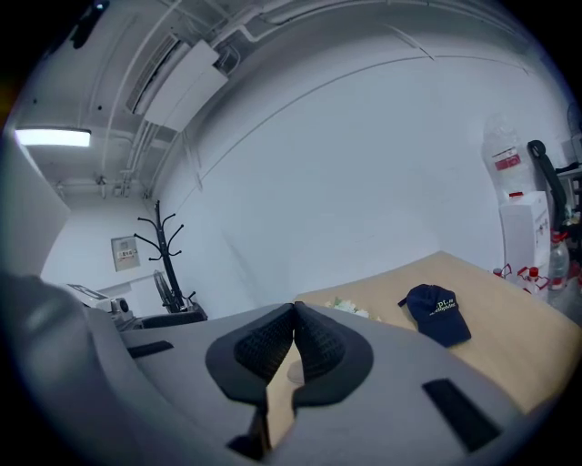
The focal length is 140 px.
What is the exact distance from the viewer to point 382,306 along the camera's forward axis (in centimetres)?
48.7

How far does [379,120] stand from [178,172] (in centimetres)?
262.7

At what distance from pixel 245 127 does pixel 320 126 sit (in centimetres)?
76.4

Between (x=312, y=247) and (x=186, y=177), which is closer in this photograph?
(x=312, y=247)

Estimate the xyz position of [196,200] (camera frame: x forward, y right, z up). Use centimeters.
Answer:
(155.7, -120.1, 42.8)

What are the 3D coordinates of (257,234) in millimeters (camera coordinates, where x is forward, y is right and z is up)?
(1175, -283, -2)

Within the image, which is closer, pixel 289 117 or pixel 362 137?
pixel 362 137

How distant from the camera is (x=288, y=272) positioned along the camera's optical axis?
3.550ft

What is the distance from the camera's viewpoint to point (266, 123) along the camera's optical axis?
41.34 inches

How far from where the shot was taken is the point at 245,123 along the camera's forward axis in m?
1.145

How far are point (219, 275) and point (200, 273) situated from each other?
46.2 centimetres

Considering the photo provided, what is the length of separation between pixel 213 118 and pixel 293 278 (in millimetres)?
2151

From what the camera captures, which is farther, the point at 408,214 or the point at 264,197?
the point at 264,197

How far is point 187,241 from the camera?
1.758 meters

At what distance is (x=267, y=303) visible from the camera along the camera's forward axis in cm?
120.8

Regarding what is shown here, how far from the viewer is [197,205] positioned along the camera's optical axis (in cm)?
155.4

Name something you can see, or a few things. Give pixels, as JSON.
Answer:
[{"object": "flowers", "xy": [350, 309]}, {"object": "cap", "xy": [437, 315]}]

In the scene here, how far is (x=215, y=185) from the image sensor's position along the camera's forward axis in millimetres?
1367
